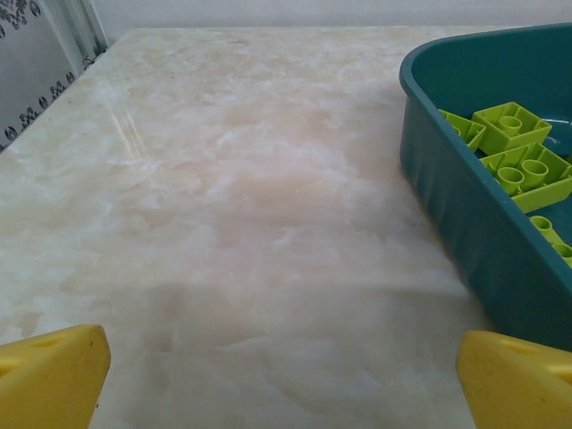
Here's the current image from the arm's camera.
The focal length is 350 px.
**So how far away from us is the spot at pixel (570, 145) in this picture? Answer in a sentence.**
It's roughly 9.0 inches from the lens.

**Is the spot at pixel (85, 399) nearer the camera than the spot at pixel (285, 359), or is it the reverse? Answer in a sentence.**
The spot at pixel (85, 399) is the nearer one.

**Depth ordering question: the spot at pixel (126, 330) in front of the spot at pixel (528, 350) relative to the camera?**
Nope

